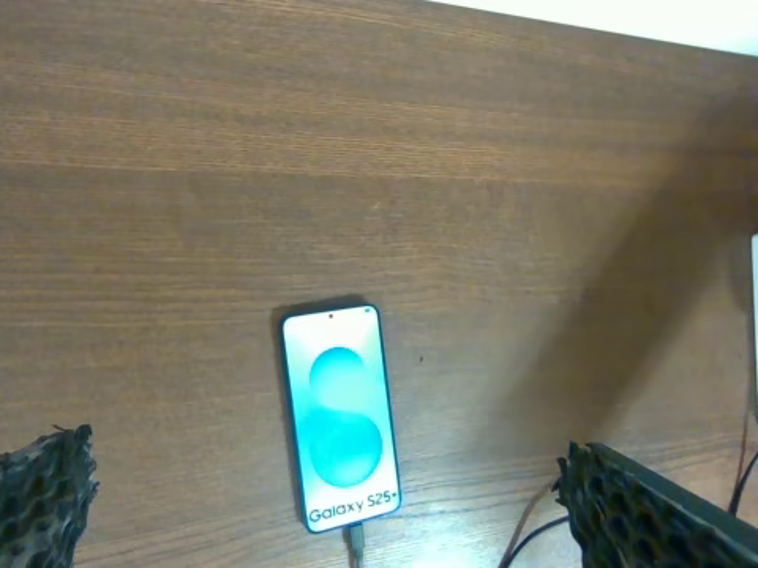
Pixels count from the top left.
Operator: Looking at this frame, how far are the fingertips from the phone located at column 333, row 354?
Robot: 0.28 m.
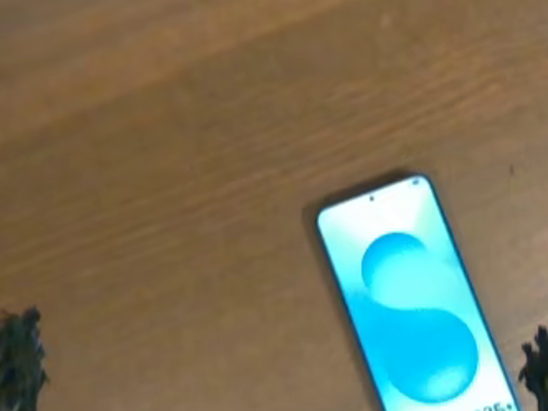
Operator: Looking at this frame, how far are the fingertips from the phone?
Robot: 0.25 m.
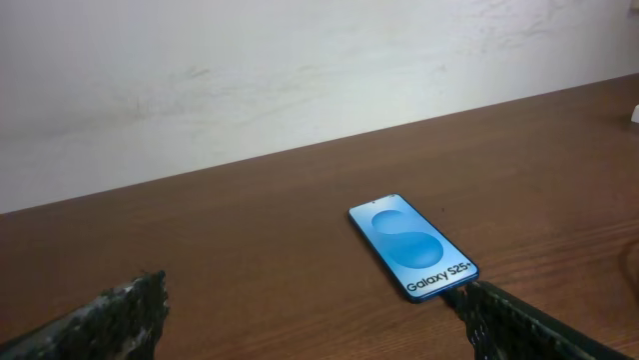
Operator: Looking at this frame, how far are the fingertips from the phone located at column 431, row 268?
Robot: 0.25 m.
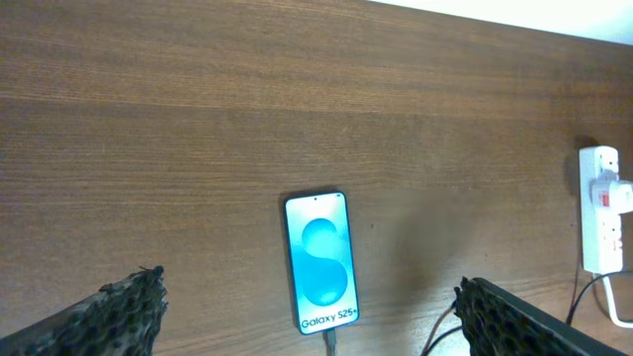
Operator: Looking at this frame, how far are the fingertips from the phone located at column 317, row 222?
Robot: 0.28 m.
